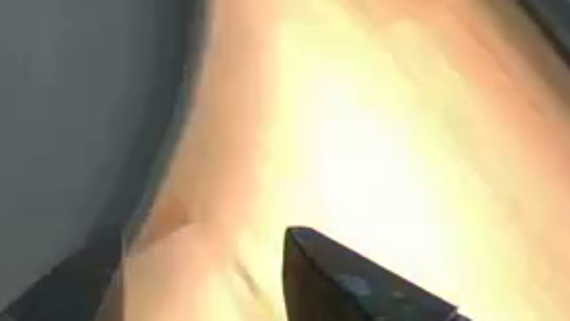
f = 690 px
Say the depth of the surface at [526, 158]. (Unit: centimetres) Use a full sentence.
From where the picture was taken, the surface at [526, 158] is about 17.4 cm away.

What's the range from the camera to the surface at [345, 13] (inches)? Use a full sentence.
The range from the camera to the surface at [345, 13] is 7.3 in.

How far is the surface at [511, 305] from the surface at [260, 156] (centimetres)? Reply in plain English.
Straight-line distance, the surface at [511, 305] to the surface at [260, 156]: 6.7 cm.

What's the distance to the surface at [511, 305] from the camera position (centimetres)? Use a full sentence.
The distance between the lens and the surface at [511, 305] is 16.8 cm.

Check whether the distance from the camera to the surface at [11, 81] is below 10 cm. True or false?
False

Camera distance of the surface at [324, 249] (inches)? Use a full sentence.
The surface at [324, 249] appears at a camera distance of 3.9 in.

